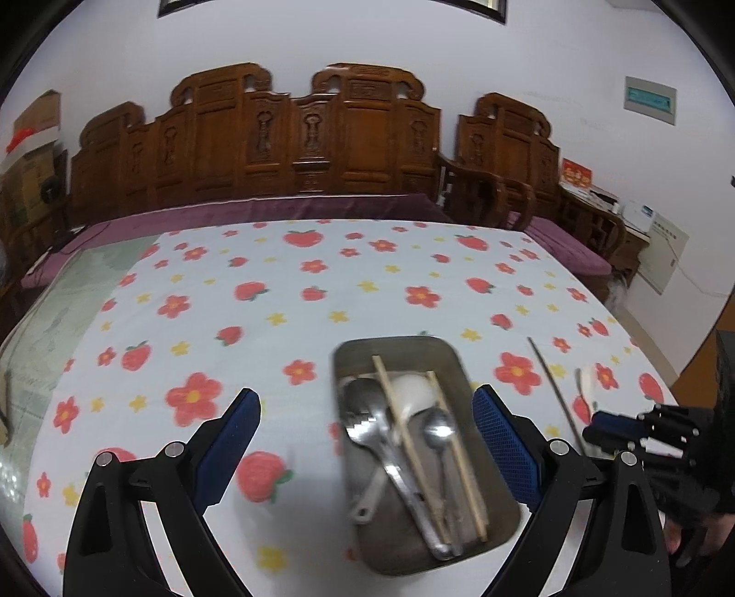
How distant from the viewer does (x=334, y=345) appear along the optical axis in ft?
1.097

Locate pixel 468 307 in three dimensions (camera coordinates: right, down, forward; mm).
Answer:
(155, -7, 415)

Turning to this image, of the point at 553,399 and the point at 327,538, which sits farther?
the point at 553,399

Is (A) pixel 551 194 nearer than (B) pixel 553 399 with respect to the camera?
No

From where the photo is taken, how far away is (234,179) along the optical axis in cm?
106.9

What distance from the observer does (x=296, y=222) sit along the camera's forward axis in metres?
0.611

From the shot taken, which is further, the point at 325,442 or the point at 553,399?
the point at 553,399

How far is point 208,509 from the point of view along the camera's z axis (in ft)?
0.549

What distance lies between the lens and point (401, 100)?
1.026m

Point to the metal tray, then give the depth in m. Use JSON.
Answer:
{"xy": [404, 547], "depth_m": 0.165}

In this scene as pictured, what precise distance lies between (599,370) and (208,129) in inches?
61.27

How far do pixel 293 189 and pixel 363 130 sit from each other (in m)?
0.417

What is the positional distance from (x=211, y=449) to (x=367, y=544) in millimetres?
177

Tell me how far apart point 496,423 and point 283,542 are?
0.193 metres

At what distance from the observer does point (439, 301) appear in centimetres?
42.0

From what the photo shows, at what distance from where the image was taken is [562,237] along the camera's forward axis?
1.071 metres

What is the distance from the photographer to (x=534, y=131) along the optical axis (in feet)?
3.703

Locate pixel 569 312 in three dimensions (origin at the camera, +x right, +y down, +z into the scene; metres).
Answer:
(0.386, 0.000, 0.439)
